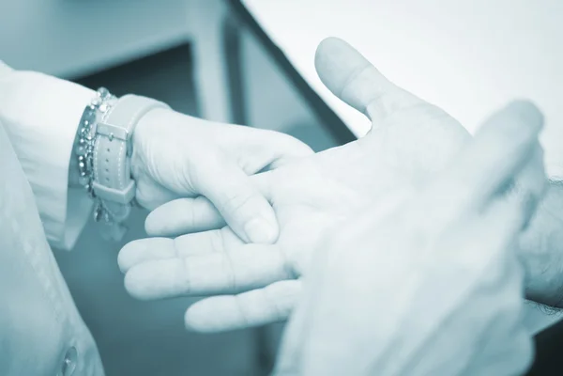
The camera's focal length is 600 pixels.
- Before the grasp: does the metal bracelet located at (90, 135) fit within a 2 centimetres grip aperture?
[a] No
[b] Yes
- [b]
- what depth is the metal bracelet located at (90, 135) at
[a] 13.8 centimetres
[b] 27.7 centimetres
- [b]
